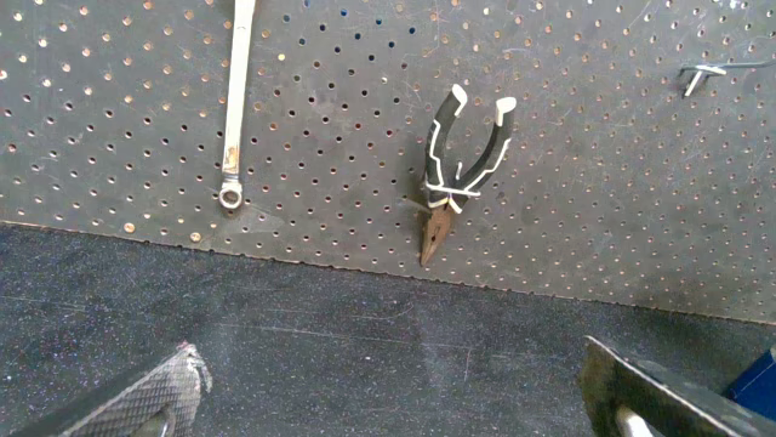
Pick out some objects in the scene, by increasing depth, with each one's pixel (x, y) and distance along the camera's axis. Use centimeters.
- metal pegboard hook: [701, 71]; 32.6 cm
- black and white pliers: [445, 198]; 32.8 cm
- metal wrench: [230, 194]; 32.9 cm

